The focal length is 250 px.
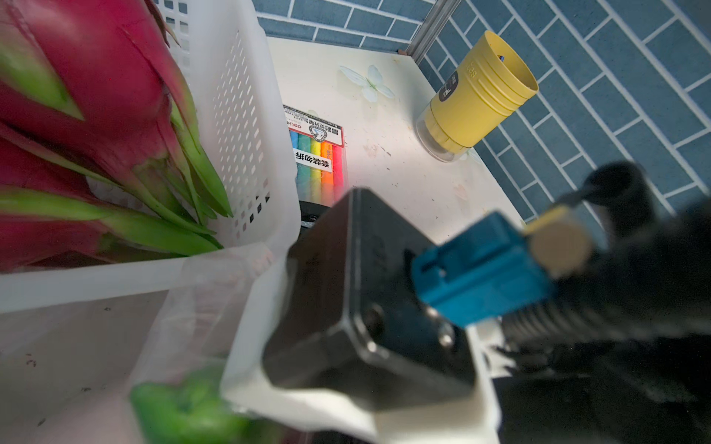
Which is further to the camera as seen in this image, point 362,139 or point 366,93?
point 366,93

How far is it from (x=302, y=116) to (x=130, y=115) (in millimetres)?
221

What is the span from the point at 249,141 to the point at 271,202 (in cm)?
6.5

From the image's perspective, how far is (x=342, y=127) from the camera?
349 millimetres

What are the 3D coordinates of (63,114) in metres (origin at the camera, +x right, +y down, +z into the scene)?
(-0.121, -0.050, 0.106)

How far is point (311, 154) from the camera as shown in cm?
30.5

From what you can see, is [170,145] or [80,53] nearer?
[80,53]

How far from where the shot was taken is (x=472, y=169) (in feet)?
1.682

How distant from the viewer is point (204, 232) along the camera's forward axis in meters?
0.186

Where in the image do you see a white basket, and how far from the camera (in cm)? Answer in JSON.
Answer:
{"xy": [246, 115], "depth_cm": 20.2}

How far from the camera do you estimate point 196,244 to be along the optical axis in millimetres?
178

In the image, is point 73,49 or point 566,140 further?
point 566,140

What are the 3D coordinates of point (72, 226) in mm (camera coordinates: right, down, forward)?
(-151, -6, 136)

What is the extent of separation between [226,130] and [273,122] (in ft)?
0.263

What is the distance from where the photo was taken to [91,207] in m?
0.138

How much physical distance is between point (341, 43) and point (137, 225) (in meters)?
0.508

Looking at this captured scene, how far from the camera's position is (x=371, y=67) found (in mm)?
484

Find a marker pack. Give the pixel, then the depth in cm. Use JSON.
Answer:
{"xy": [316, 160], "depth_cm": 30.5}

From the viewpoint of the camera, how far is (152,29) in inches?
4.82
